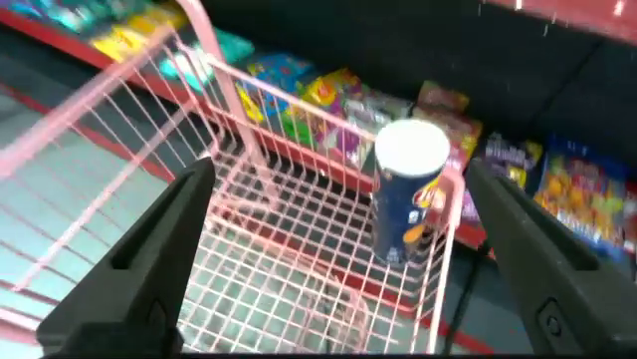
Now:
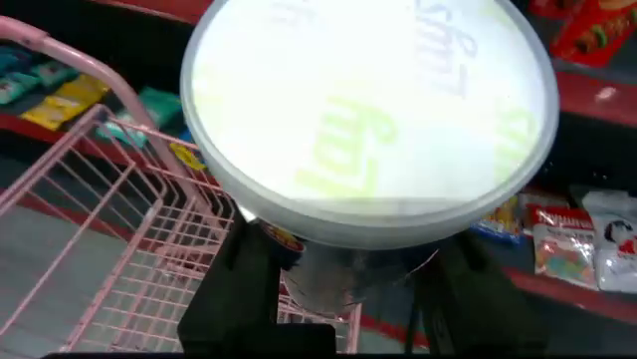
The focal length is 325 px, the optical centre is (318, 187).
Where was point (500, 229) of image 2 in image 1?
[597, 237]
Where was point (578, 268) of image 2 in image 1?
out of view
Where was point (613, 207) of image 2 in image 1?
out of view
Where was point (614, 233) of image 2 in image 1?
out of view
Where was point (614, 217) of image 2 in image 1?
out of view
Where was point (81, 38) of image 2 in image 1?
out of view
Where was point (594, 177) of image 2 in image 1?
out of view
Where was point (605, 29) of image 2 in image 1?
out of view
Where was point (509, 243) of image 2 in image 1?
[604, 254]
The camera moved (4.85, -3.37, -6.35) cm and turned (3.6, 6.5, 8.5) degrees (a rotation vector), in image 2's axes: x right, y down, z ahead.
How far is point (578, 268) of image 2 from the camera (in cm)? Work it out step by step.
Match in image 1: out of view, so can't triangulate
Estimated depth ≈ 66.7 cm
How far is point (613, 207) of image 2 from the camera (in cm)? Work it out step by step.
Match in image 1: out of view, so can't triangulate
Estimated depth ≈ 73.1 cm
